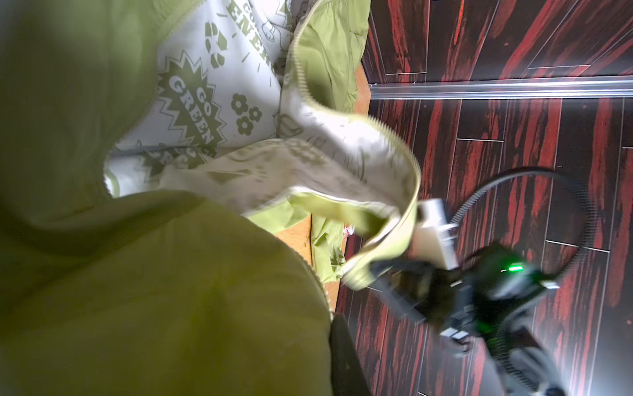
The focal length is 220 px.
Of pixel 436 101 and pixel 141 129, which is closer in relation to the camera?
pixel 141 129

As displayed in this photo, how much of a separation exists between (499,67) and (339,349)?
2.341ft

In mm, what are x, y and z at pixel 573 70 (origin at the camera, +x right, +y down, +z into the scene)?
(563, -282, 506)

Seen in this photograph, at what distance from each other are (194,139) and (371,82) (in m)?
0.66

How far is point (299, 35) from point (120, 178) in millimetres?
200

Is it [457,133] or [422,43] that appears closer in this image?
[422,43]

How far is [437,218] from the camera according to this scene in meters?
0.28

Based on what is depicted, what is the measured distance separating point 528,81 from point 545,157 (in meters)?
0.19

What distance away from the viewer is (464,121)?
0.63 metres

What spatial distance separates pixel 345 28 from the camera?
33.6 centimetres

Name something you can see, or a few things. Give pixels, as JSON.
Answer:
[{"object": "zipper teeth", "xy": [418, 170]}]

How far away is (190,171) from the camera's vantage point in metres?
0.18

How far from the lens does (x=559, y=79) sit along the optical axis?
53.6cm

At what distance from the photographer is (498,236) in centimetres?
57.8

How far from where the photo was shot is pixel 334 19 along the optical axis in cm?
29.3

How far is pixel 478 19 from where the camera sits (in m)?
0.42

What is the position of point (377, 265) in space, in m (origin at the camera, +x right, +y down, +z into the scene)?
(0.054, 0.062, 0.235)
